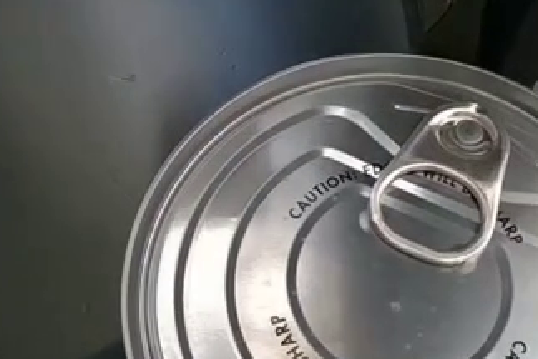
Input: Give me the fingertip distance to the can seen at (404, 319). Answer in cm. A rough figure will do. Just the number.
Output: 3
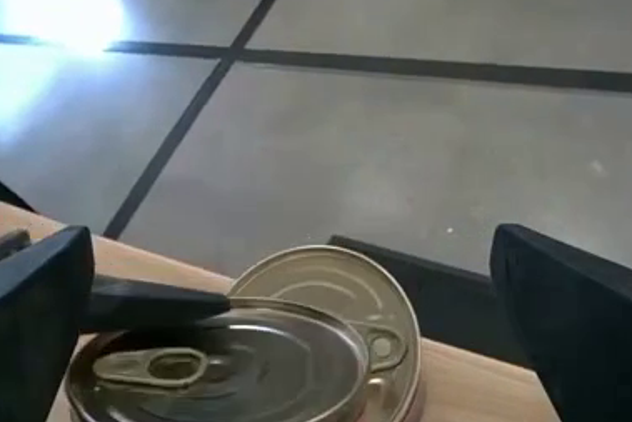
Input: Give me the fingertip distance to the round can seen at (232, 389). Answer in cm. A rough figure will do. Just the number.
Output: 7
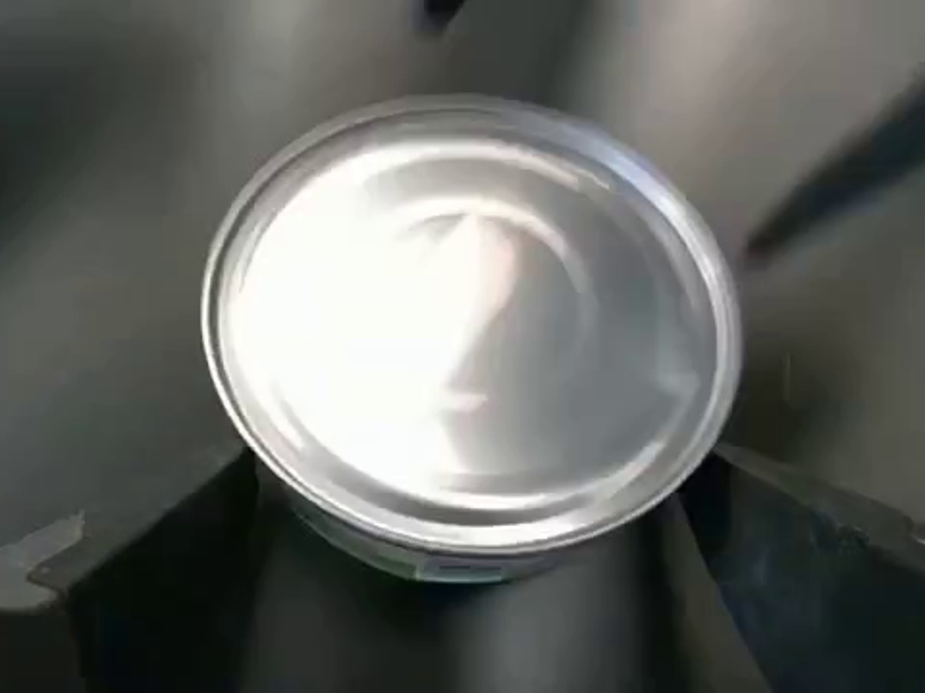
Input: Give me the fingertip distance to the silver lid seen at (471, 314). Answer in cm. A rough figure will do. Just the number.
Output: 3
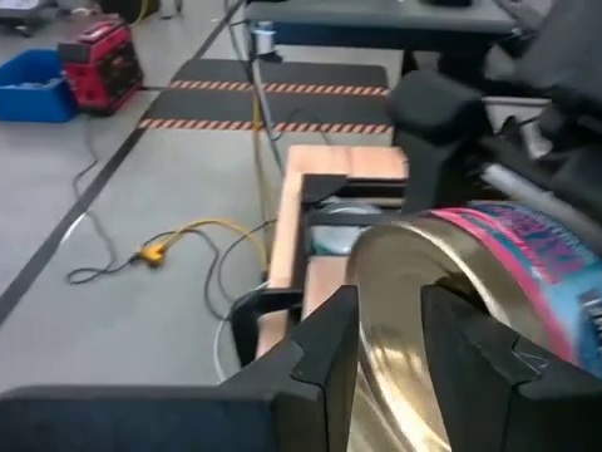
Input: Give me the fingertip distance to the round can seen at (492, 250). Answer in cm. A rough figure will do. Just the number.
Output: 3
